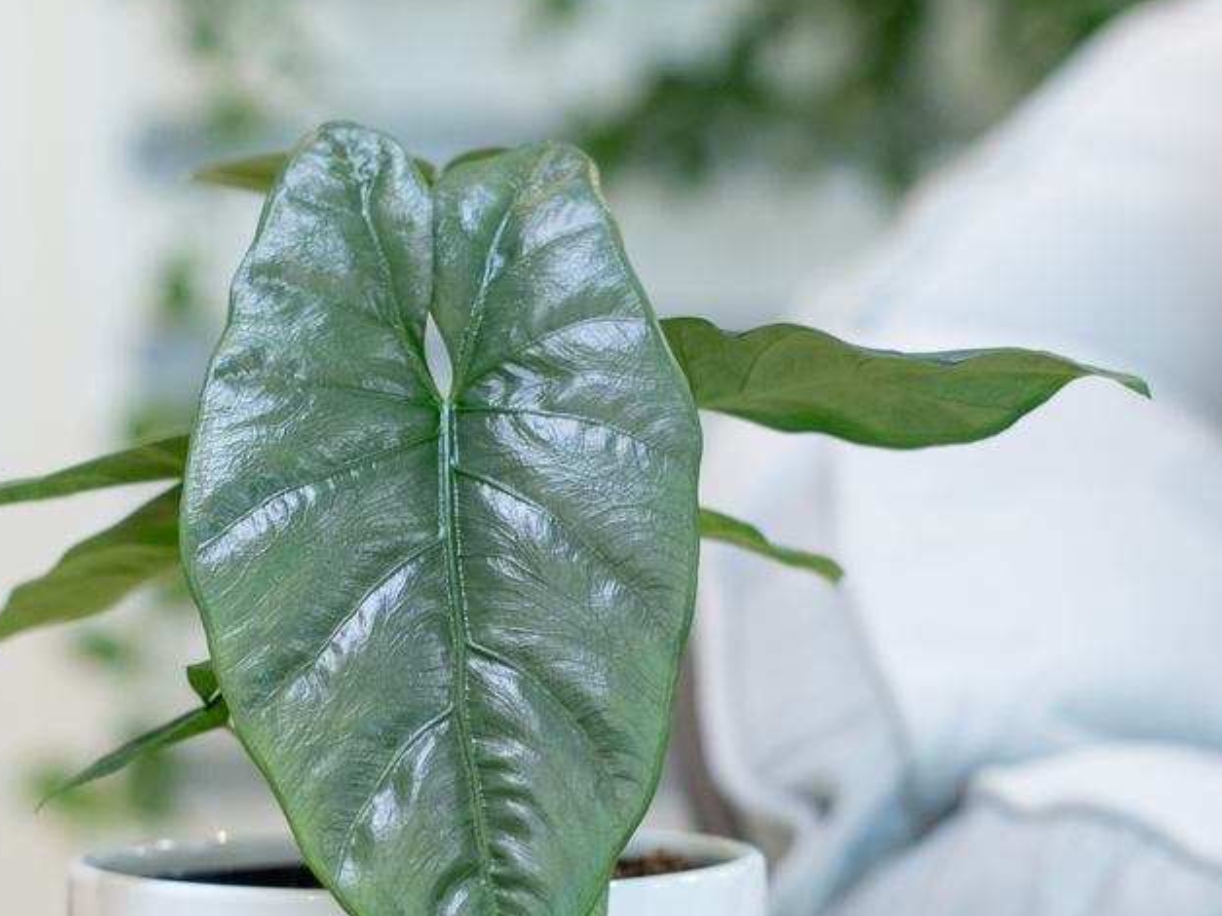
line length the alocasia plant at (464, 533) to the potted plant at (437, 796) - 5.2 cm
